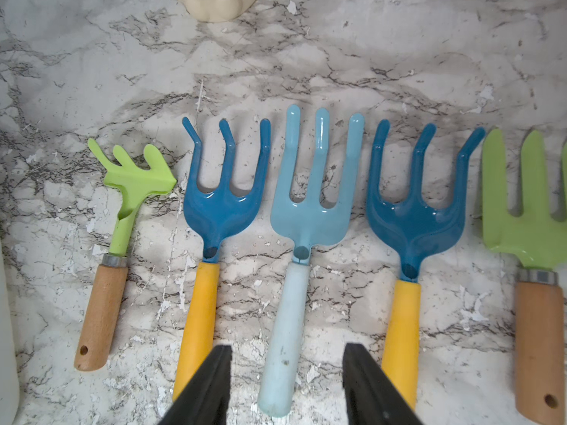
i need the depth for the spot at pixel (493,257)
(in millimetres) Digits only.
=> 194
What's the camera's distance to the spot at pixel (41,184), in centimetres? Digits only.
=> 25
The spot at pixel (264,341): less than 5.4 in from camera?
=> No.
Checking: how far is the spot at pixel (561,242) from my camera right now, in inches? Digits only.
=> 7
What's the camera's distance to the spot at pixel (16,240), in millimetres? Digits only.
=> 247
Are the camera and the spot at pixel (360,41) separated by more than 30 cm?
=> No.
